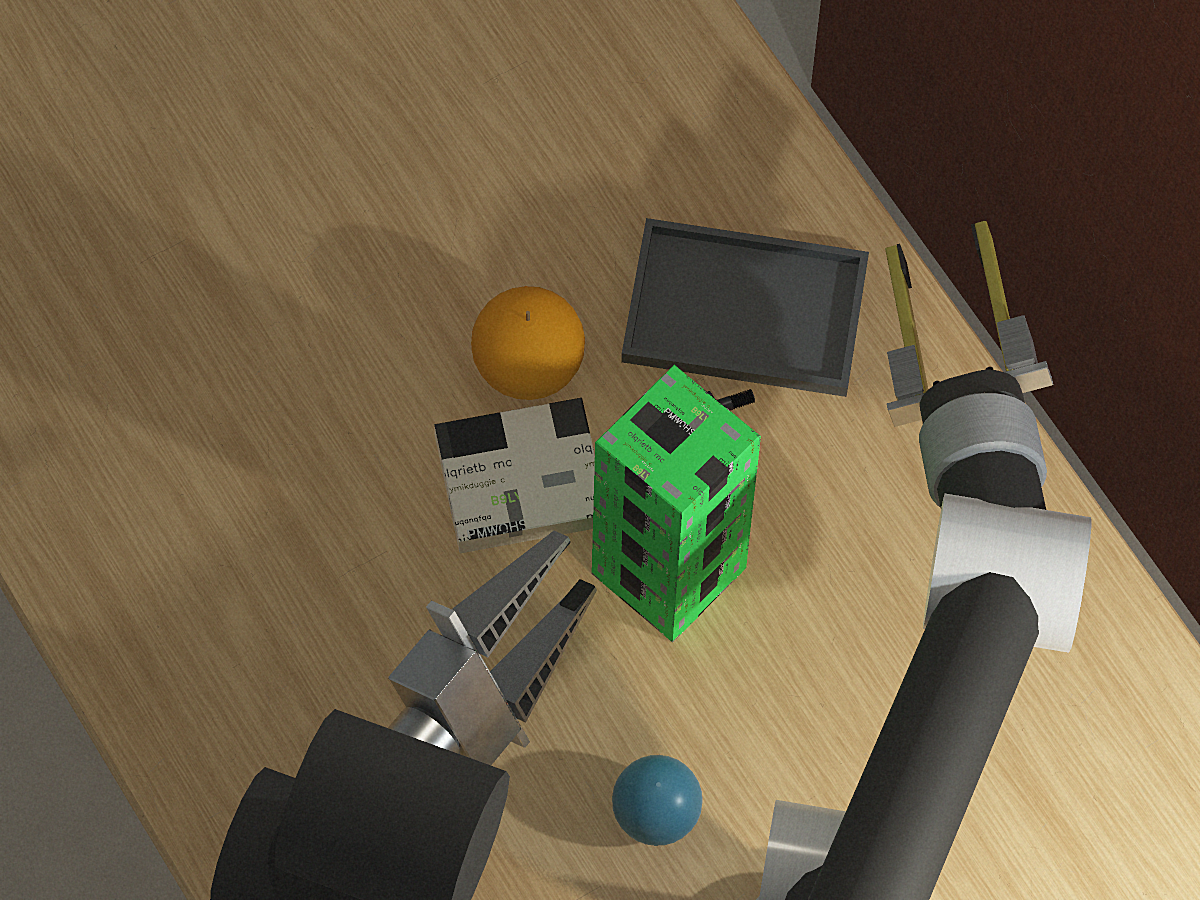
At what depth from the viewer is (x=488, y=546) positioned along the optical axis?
275.3 centimetres

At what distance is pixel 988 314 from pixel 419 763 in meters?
1.651

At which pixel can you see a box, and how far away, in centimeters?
(673, 502), 254.8 centimeters

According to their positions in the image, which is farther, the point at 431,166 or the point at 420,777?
the point at 431,166

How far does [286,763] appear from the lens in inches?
105.98

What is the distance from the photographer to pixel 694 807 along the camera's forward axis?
2638 mm

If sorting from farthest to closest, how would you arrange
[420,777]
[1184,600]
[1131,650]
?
[1184,600], [1131,650], [420,777]

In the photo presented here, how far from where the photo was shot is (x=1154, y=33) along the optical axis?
3.178m

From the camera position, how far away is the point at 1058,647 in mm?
2563

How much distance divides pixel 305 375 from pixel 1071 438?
115.2cm

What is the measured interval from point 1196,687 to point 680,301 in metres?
0.429

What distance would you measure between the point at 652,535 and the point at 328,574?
0.824 feet

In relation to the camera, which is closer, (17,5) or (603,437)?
(603,437)

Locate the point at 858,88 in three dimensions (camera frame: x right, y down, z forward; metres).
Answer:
(0.234, -0.327, 3.829)

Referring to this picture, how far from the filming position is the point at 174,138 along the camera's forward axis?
2881 millimetres

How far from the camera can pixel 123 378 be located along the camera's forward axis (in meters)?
2.804

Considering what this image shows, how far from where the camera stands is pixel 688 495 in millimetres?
2550

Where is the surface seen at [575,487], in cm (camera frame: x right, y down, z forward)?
(-1.6, 2.4, 275.3)
